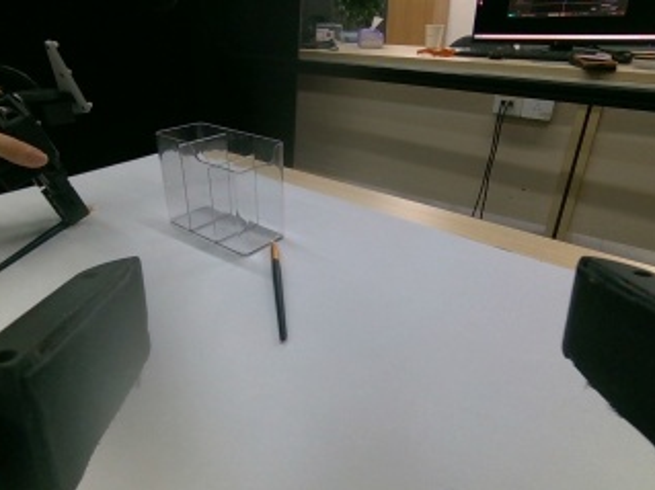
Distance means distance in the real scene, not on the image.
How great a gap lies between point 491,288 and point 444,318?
0.066 meters

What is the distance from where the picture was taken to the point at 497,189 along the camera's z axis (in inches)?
60.71

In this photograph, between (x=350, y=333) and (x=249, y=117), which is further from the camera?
(x=249, y=117)

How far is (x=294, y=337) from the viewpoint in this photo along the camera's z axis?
0.324 metres

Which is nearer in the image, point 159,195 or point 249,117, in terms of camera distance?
point 159,195

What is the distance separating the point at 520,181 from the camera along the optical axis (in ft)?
4.900

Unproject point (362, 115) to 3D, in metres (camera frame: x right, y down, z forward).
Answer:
(0.131, -0.490, 1.699)

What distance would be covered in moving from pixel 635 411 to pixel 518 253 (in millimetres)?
438

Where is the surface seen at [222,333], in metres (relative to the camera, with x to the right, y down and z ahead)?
(-0.077, 0.065, 0.325)

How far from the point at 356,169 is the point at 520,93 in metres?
0.814

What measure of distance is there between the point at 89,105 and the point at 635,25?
65.85 inches

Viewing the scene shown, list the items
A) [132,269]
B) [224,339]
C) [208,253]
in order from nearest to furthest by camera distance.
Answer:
[132,269] → [224,339] → [208,253]

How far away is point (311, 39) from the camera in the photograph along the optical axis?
1848mm

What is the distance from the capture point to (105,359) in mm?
71

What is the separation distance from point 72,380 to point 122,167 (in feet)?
2.200

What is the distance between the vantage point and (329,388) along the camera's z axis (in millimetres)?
280

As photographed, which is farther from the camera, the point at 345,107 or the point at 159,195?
the point at 345,107

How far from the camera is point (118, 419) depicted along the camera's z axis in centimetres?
25.4

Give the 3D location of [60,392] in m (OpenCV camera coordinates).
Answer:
(-0.036, 0.020, 0.059)

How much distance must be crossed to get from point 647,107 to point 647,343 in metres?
1.089

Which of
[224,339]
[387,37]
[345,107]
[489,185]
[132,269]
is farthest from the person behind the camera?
[387,37]

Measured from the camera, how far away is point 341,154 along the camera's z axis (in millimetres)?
1817

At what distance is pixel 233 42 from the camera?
1.304 metres
